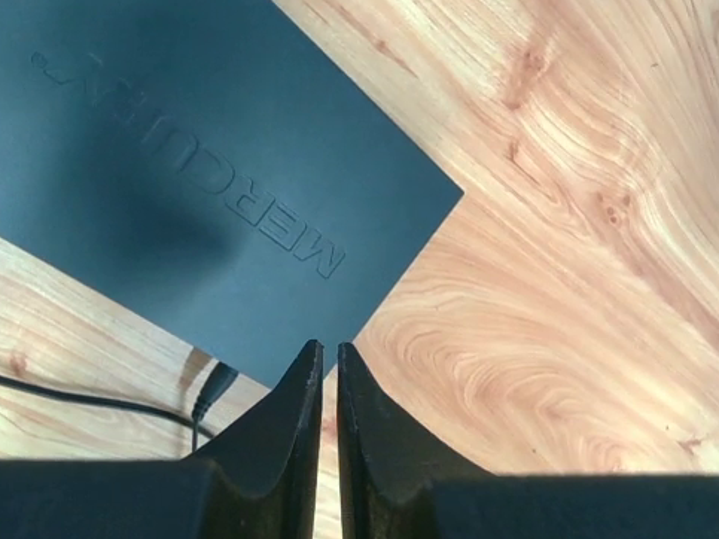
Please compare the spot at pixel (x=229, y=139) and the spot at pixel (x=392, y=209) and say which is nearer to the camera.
spot at pixel (x=229, y=139)

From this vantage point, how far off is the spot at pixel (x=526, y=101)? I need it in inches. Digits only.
9.6

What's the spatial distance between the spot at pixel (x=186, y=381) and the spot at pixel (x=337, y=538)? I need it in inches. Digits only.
4.6

